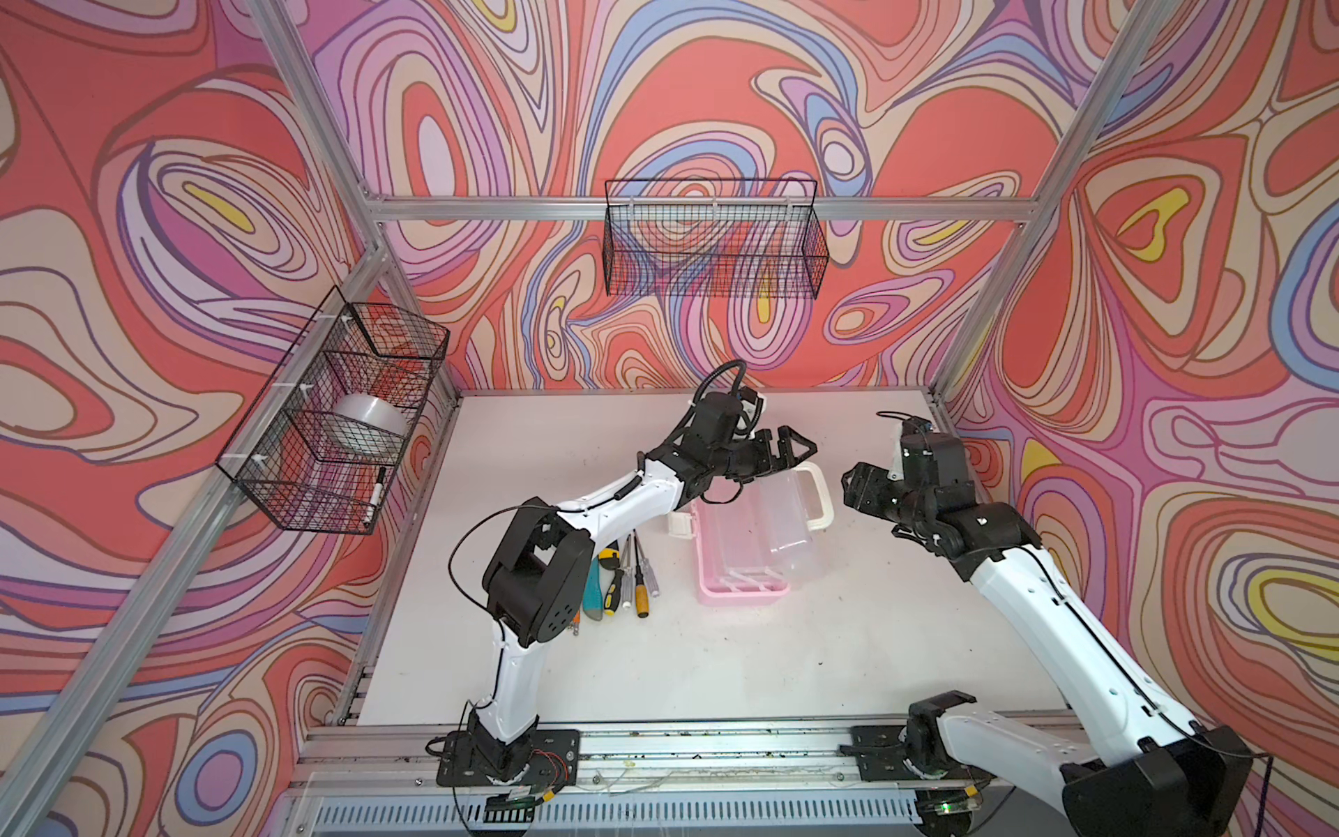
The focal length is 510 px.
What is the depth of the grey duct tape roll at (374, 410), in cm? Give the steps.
Real size ≈ 11.0 cm
Opposite edges: (337, 399), (411, 421)
Size in pixels = √((411 - 337)² + (421 - 399)²) = 77 px
Distance from the camera = focal length × real size / size in pixels = 510 × 11.0 / 77 = 72.9 cm
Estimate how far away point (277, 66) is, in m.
0.735
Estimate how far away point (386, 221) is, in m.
0.934
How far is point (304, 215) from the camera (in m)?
0.787
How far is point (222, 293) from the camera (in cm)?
63.9
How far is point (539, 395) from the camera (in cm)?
127.5
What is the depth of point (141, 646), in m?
0.508
